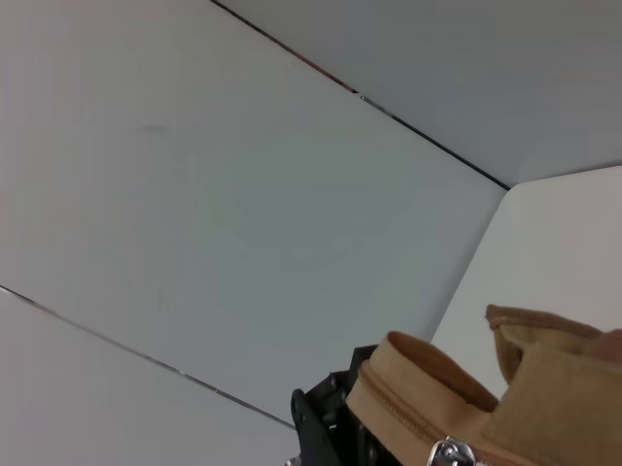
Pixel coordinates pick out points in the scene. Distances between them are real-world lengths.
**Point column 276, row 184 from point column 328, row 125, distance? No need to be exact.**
It's about 10 cm.

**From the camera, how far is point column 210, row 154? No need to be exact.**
Somewhere near 71 cm.

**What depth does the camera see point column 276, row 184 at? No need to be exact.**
Depth: 72 cm.

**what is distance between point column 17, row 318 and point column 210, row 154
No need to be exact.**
approx 28 cm

